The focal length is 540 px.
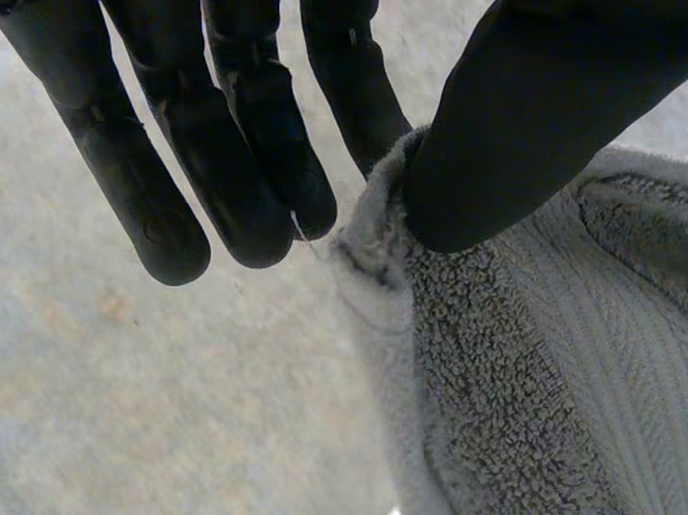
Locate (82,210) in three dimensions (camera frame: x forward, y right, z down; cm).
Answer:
(59.5, -29.8, -5.4)

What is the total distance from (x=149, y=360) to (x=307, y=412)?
19.3 cm

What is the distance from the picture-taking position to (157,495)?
57.7 centimetres

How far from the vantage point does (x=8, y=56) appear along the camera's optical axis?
23.44 inches

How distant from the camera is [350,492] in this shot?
2.071 ft

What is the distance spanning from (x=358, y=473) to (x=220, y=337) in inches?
9.22

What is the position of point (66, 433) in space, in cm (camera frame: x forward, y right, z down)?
(56.1, -30.4, 19.3)

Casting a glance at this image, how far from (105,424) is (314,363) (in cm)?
24.5

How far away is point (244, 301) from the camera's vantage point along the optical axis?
0.628 meters

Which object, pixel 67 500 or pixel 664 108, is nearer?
pixel 67 500

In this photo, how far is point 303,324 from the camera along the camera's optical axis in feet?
2.108

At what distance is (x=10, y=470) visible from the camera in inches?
21.37

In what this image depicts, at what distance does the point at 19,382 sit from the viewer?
21.89 inches

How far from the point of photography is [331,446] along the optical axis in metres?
0.632

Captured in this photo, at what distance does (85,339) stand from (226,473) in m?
0.220

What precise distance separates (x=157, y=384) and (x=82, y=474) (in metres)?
0.123

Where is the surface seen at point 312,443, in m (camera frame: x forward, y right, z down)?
(0.627, -0.037, 0.221)

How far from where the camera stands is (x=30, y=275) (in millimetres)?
572

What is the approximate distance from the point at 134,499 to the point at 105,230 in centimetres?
30.3

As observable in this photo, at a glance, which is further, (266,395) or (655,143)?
(655,143)

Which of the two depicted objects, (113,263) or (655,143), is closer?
(113,263)
